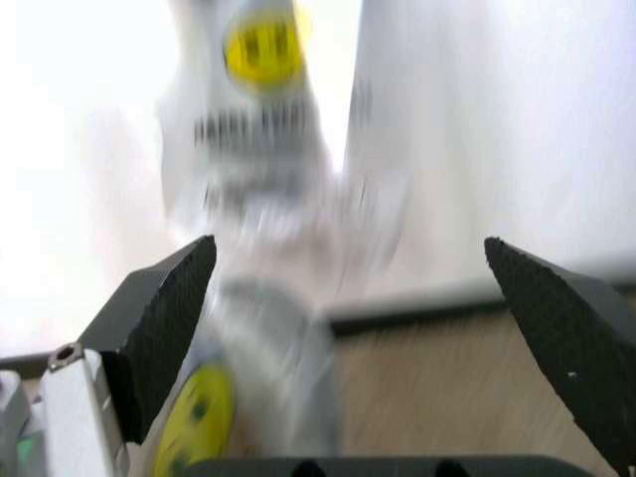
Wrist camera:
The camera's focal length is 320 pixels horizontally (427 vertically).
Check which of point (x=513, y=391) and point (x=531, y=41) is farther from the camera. point (x=513, y=391)
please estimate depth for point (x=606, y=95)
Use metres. 0.379 m
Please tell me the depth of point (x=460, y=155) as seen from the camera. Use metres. 0.420 m
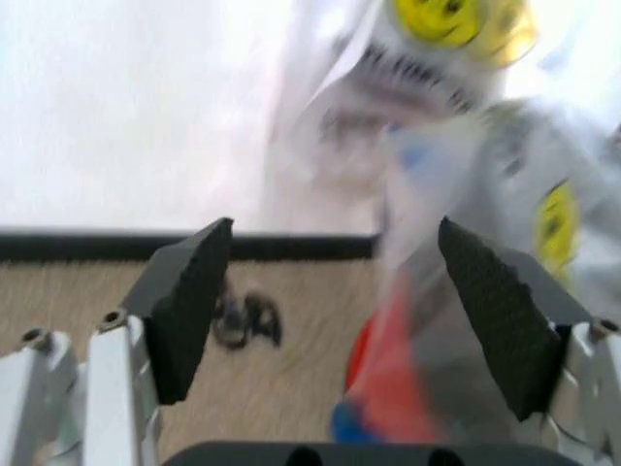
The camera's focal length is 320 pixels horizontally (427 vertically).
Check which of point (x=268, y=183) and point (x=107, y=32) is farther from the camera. point (x=268, y=183)
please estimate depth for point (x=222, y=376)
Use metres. 0.450 m
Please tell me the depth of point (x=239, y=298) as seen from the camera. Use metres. 0.514 m
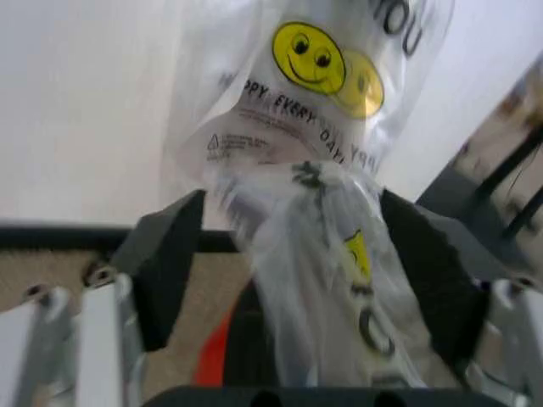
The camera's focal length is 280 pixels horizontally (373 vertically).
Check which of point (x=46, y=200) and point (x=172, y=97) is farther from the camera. point (x=46, y=200)
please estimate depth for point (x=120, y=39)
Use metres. 0.305 m
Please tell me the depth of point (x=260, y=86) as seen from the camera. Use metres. 0.362 m
